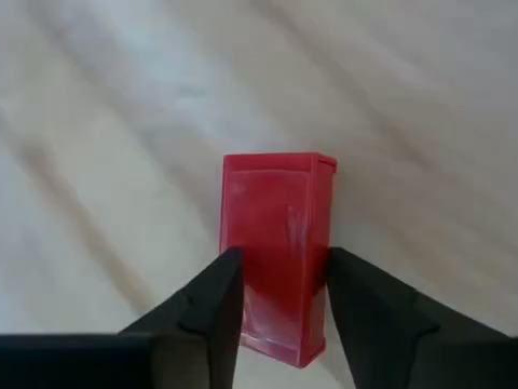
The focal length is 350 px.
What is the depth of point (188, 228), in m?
0.131
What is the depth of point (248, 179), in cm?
10.7
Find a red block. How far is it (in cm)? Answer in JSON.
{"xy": [276, 184], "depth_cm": 10.2}
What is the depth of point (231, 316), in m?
0.080
